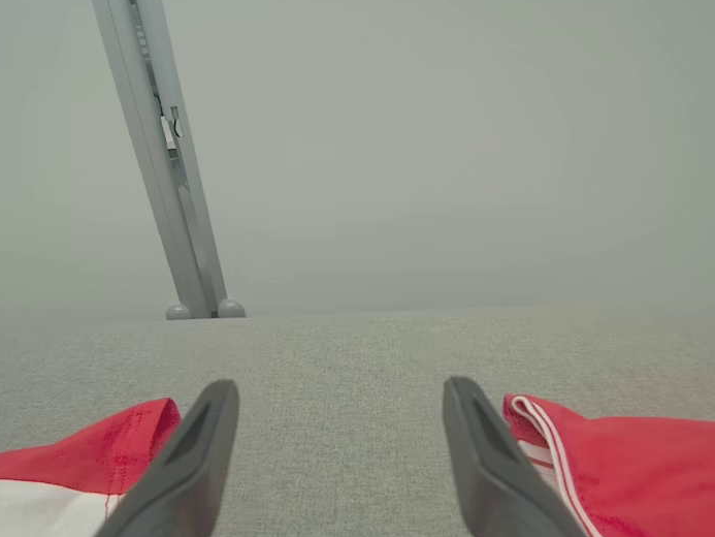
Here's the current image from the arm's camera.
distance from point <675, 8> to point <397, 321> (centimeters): 43.2
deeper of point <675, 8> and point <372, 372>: point <675, 8>
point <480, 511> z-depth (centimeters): 8.2
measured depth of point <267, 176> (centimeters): 63.4
